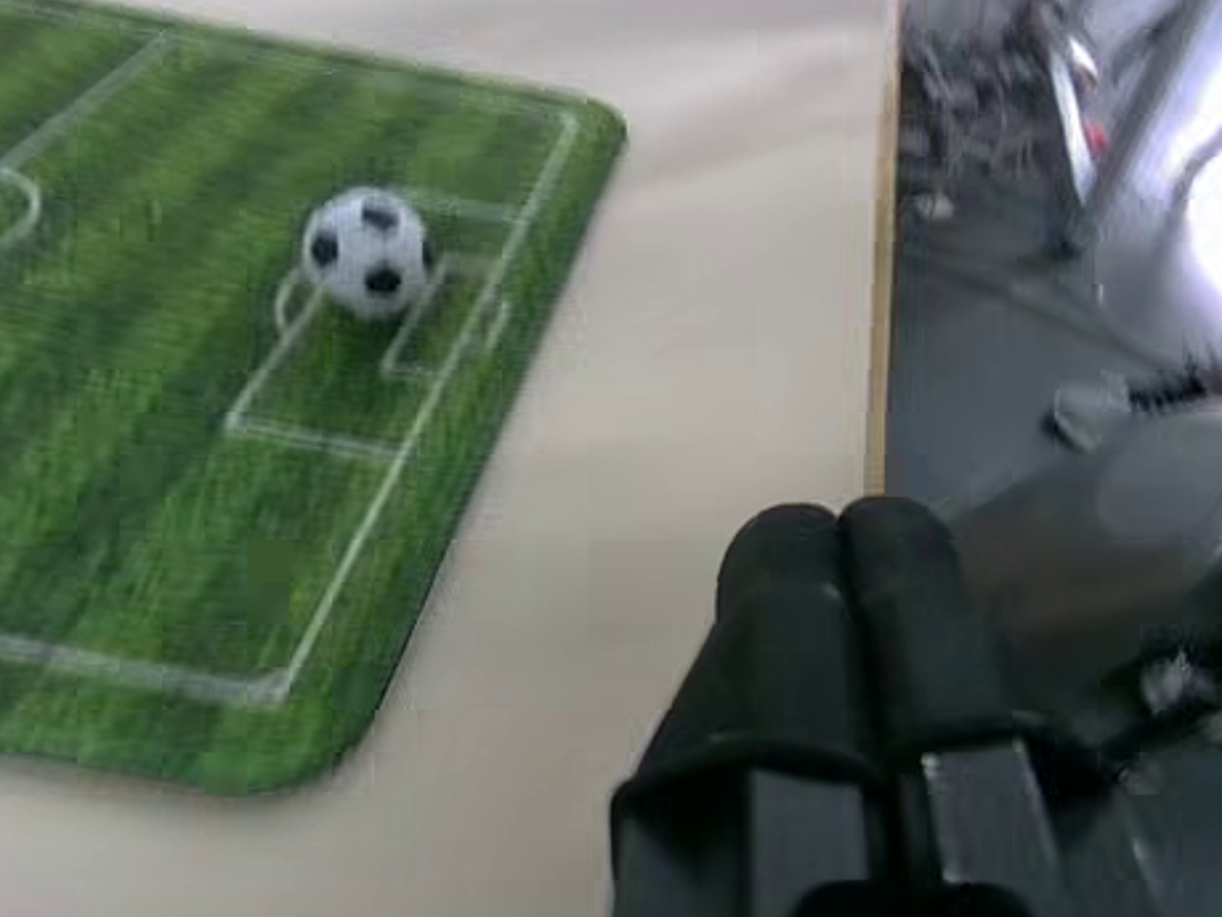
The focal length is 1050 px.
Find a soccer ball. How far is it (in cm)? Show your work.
Position in the image: (370, 259)
Endpoints: (319, 209), (422, 297)
Apparent span = √((422 - 319)² + (297 - 209)²) = 135 px
Actual span ≈ 2.4 cm
Distance from the camera = focal length · actual span / apparent span = 1050 · 2.4 / 135 = 18.7 cm
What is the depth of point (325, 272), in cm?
19.1
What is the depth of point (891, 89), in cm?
29.7
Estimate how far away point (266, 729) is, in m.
0.137
